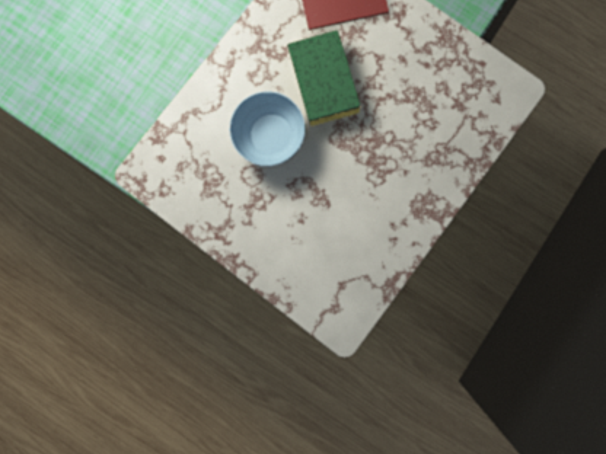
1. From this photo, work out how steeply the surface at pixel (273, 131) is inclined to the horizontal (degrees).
0°
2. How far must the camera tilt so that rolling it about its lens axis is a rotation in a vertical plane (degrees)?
84°
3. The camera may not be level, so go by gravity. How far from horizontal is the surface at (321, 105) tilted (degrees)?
0°
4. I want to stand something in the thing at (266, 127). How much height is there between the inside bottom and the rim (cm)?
3.7 centimetres
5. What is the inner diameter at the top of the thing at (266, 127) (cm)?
8.7 centimetres
